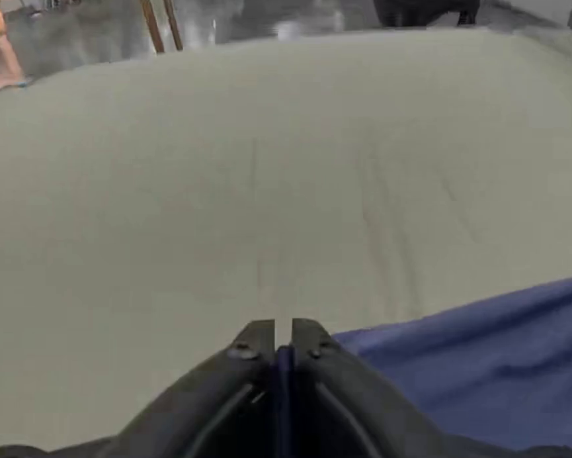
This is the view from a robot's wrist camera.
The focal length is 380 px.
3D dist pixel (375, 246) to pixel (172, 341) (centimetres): 19.9
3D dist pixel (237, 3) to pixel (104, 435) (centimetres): 367.4
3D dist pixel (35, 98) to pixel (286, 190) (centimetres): 71.3
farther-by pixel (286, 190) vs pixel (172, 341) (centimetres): 12.4
